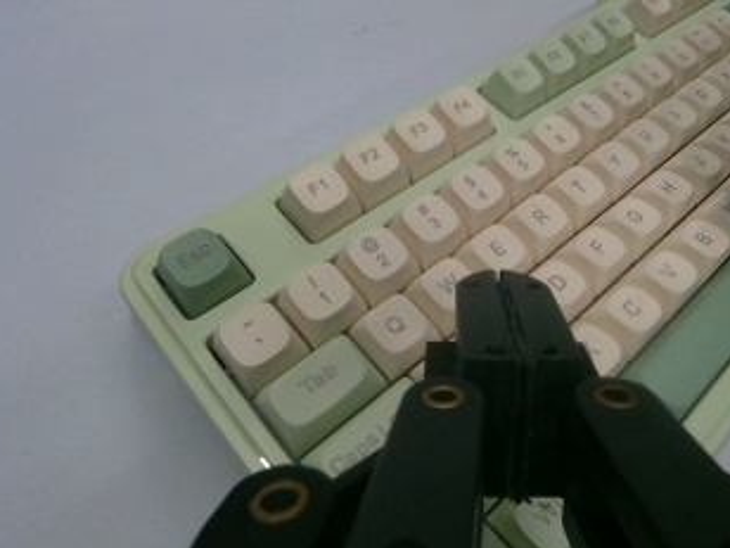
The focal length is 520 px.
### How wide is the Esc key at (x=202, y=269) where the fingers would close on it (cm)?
2.0 cm, roughly.

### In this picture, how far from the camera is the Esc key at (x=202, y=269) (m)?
It's roughly 0.129 m from the lens.

